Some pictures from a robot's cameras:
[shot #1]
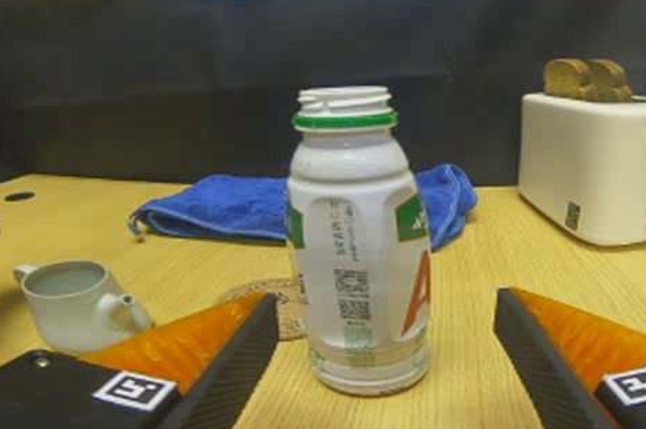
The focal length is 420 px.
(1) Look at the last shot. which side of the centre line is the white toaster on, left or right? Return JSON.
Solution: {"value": "right"}
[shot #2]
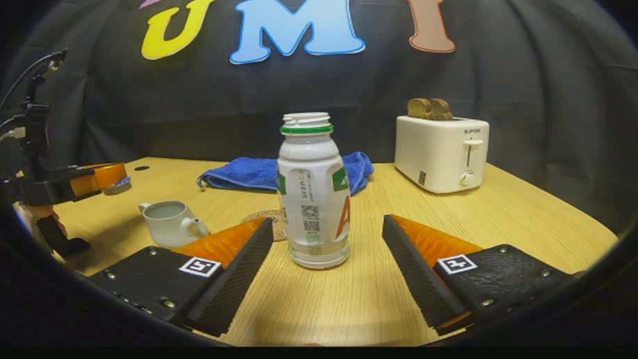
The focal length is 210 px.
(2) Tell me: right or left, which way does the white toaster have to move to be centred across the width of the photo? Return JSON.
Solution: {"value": "left"}
